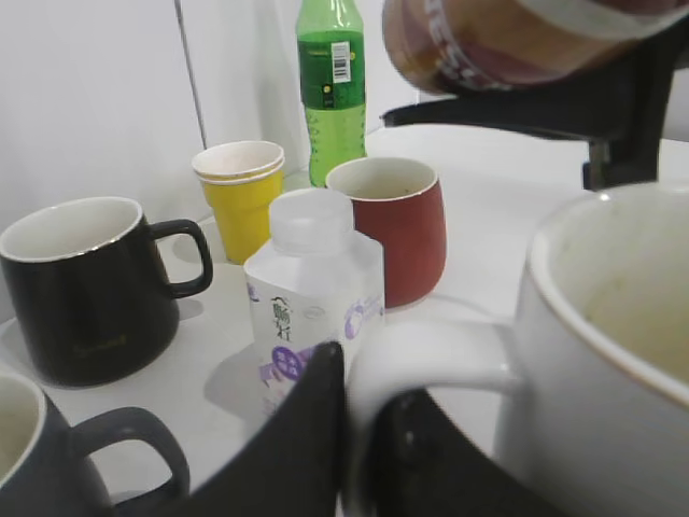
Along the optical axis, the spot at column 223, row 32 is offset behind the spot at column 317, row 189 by nine inches.
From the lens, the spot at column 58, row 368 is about twelve inches away.
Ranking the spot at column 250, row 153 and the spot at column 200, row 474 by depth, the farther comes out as the spot at column 250, row 153.
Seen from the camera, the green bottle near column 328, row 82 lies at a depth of eighteen inches.
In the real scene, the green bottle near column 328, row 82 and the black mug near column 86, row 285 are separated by eleven inches, point to point.
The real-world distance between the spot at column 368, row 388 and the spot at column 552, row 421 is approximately one inch.
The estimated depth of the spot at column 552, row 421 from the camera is three inches.
